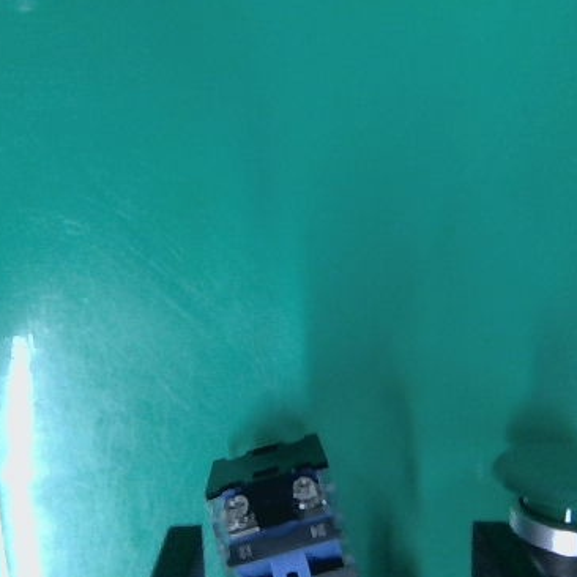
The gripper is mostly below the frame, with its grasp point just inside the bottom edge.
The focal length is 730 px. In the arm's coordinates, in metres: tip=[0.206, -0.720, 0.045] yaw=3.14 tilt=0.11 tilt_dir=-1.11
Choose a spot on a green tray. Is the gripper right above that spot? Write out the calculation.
Green tray: pixel (158, 196)
Going straight down, the gripper lands at: (336, 561)
Offset right in the image ≈ -0.045 m
Offset up in the image ≈ 0.086 m
Image right, in the arm's axes = (cos(yaw), sin(yaw)) = (cos(3.14), sin(3.14)) = (-1.000, 0.002)
Image up, in the arm's axes = (-sin(yaw), cos(yaw)) = (-0.002, -1.000)
Move = offset right · image right + offset up · image up = -0.045 · (-1.000, 0.002) + 0.086 · (-0.002, -1.000) = (0.045, -0.086) m
Target = tip + move = (0.206, -0.720) + (0.045, -0.086) = (0.251, -0.806) m
Length of the move = √(0.045² + (-0.086)²) = 0.097 m
Lined up (within 0.02 m)? 0.097 ≥ 0.02, so no
